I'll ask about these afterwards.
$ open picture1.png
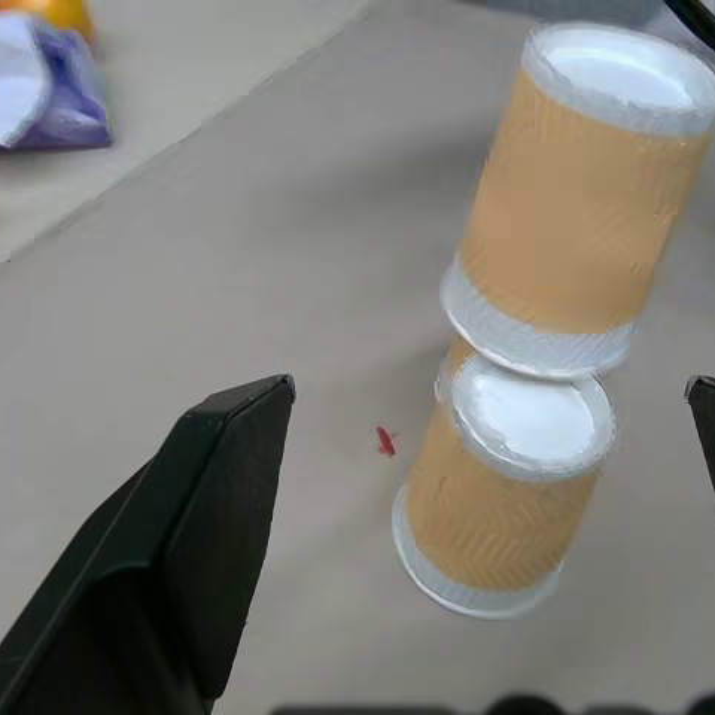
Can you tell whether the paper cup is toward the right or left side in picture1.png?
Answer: right
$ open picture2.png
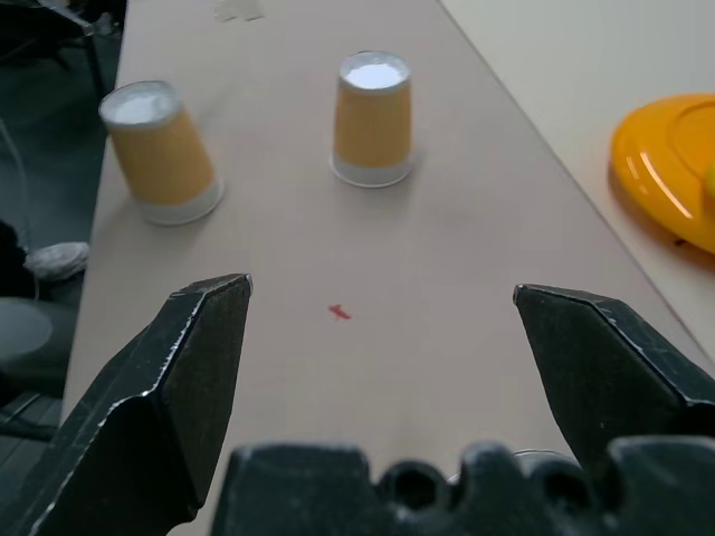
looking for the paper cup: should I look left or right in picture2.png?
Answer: left
